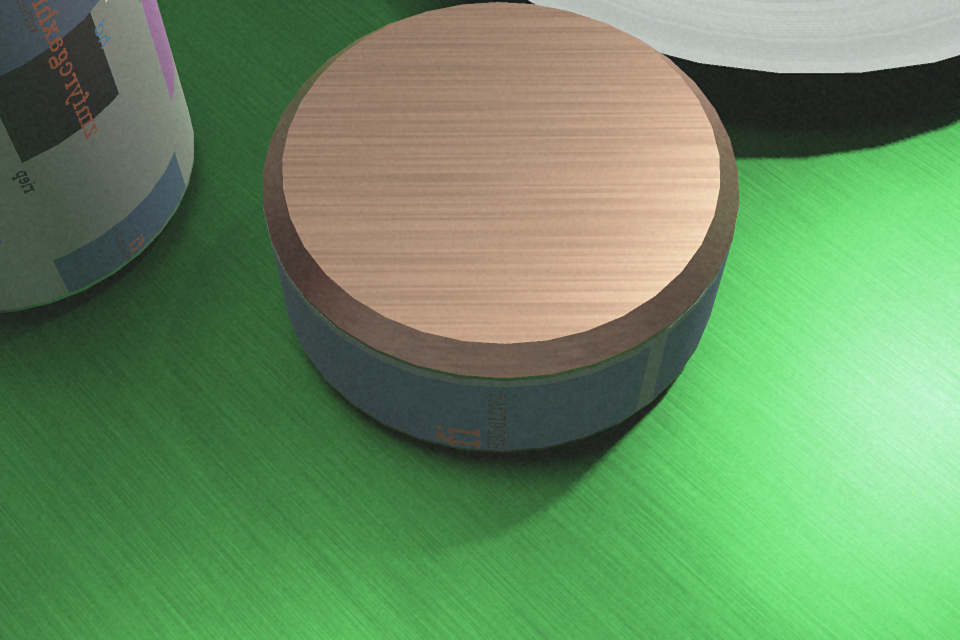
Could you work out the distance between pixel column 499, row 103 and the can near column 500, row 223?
2.7 cm
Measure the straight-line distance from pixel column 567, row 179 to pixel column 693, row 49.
5.8 cm
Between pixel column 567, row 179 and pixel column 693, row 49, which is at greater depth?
pixel column 693, row 49
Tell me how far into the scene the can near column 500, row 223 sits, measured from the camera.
21.3 cm
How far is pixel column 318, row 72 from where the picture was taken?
23.4 cm
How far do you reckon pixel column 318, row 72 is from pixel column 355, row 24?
5.7 cm
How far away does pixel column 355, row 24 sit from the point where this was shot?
28.6 cm
